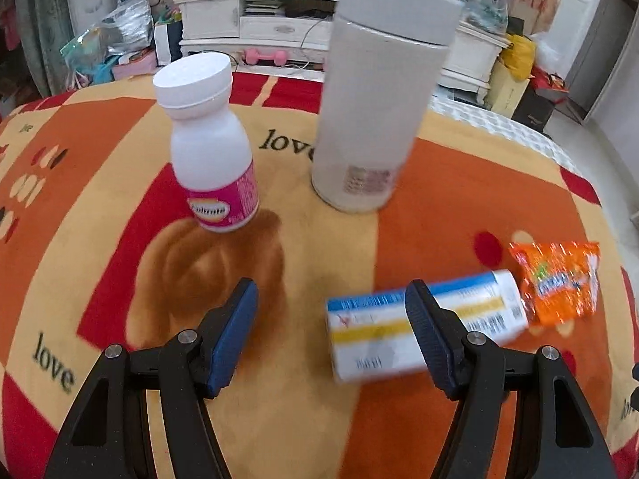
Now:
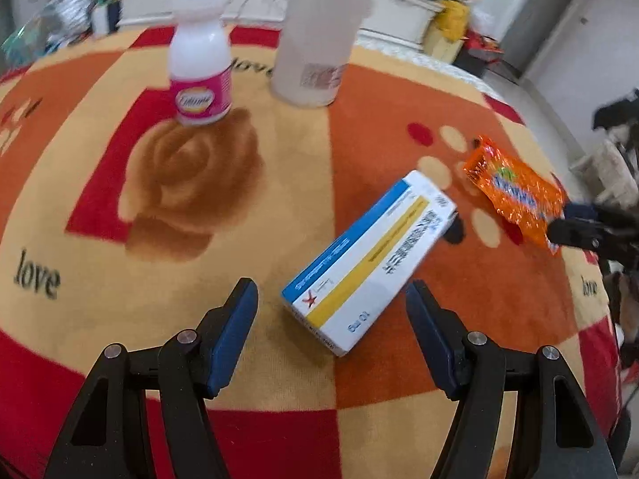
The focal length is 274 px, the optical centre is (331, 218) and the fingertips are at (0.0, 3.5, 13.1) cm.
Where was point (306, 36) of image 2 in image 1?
[350, 128]
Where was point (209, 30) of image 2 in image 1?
[220, 126]
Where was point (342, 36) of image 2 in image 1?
[398, 127]
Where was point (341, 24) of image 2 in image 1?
[397, 111]
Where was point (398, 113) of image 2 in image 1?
[465, 214]
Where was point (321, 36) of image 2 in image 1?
[371, 126]
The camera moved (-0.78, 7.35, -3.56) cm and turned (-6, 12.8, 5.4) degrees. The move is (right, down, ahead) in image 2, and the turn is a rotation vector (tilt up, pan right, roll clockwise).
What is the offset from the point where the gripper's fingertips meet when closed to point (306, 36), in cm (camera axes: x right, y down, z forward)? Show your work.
Same point in image 1: (350, 128)
Lens distortion: too large to triangulate
Depth by eye ~ 17.2 cm
Right of the camera ~ -1.9 cm
Down from the camera ~ -13.6 cm
From the fingertips = (right, down, depth) - fingertips = (-1.9, -13.6, 17.2) - (0.0, 3.5, 13.1) = (-1.9, -17.1, 4.1) cm
Would closing now pinch that exact spot? no
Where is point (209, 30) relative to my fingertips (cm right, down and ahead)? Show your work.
Same point in image 1: (220, 126)
Lens distortion: too large to triangulate
Depth by eye ~ 13.7 cm
Right of the camera ~ -8.1 cm
Down from the camera ~ -12.5 cm
From the fingertips = (right, down, depth) - fingertips = (-8.1, -12.5, 13.7) - (0.0, 3.5, 13.1) = (-8.1, -16.0, 0.6) cm
Would closing now pinch that exact spot? no
